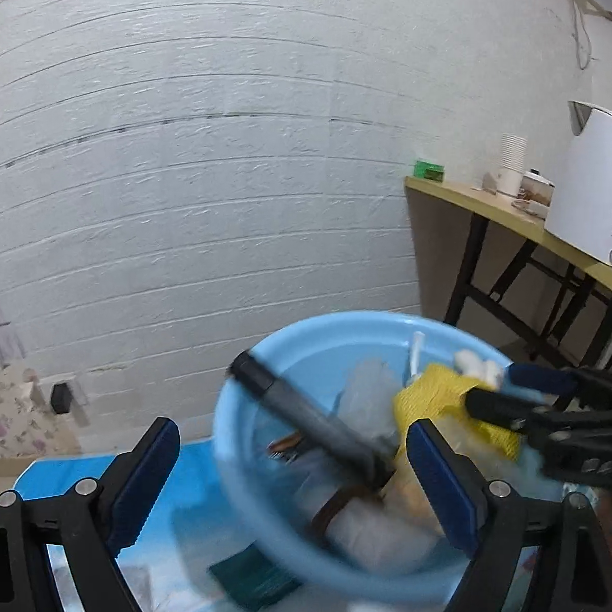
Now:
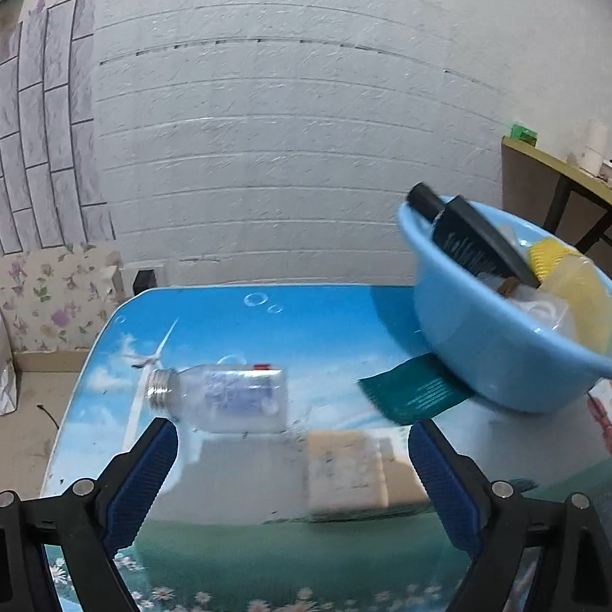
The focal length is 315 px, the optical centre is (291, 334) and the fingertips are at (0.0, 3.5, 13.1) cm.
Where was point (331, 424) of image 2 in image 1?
[186, 608]
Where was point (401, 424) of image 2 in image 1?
[249, 607]
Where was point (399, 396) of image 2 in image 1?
[246, 581]
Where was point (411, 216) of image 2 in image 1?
[234, 398]
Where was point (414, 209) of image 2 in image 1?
[240, 384]
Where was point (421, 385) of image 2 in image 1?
[267, 570]
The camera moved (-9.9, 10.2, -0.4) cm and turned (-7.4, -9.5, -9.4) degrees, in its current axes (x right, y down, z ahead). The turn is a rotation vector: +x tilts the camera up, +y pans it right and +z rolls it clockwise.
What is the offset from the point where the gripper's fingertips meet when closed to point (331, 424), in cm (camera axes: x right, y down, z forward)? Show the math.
Match in image 1: (186, 608)
Lens distortion: too large to triangulate
Depth ≈ 18.9 cm
Right of the camera ≈ 2.5 cm
Down from the camera ≈ 5.6 cm
Offset = (right, down, depth) − fingertips = (2.5, 5.6, 18.9) − (0.0, 3.5, 13.1) = (2.5, 2.1, 5.8) cm
Between the fingers? no
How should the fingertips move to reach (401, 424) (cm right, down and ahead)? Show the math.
Match in image 1: (249, 607)
Lens distortion: too large to triangulate
Depth ≈ 18.6 cm
Right of the camera ≈ 7.0 cm
Down from the camera ≈ 5.7 cm
Offset = (right, down, depth) − fingertips = (7.0, 5.7, 18.6) − (0.0, 3.5, 13.1) = (7.0, 2.2, 5.5) cm
Between the fingers? no
